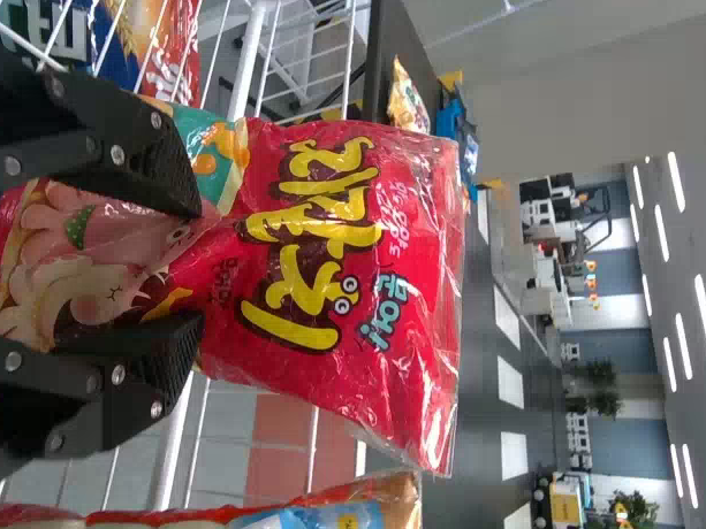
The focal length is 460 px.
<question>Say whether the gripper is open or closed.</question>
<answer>The gripper is partly closed, with its jaws around a snack bag.</answer>
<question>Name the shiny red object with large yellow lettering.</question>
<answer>A snack bag</answer>
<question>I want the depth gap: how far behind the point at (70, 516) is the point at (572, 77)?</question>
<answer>1536 millimetres</answer>
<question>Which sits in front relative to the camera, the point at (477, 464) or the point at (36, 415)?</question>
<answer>the point at (36, 415)</answer>
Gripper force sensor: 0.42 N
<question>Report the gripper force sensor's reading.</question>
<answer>The gripper force sensor reads 0.42 N.</answer>
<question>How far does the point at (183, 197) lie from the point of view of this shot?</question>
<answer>155 millimetres</answer>
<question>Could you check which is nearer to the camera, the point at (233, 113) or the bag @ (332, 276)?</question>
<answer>the bag @ (332, 276)</answer>
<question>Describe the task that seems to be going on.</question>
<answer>Handling snack bags at a wire rack</answer>
